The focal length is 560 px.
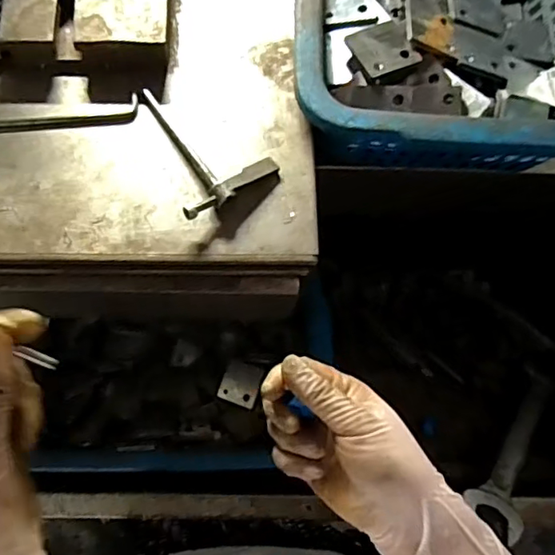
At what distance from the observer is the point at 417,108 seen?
17.79 inches

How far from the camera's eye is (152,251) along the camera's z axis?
0.367 m

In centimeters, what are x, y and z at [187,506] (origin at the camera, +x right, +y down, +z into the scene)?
(-9.2, 22.7, 52.9)

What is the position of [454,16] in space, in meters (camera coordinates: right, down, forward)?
(0.138, -0.208, 0.498)

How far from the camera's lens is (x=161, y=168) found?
15.18 inches

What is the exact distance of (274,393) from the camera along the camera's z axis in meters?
0.309

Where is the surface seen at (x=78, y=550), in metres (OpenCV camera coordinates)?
(-0.467, 0.636, 1.210)

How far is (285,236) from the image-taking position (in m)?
0.378

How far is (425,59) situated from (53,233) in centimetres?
31.2

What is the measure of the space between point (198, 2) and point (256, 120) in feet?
0.347

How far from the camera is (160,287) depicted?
1.215ft

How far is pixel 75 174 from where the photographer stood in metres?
0.379

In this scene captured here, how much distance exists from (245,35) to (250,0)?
0.097 feet

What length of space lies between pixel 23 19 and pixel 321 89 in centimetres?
20.4

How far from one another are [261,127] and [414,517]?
0.267 metres

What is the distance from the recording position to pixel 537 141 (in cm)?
39.3

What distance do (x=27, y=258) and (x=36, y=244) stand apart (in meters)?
0.011

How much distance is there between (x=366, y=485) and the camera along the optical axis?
30.0cm
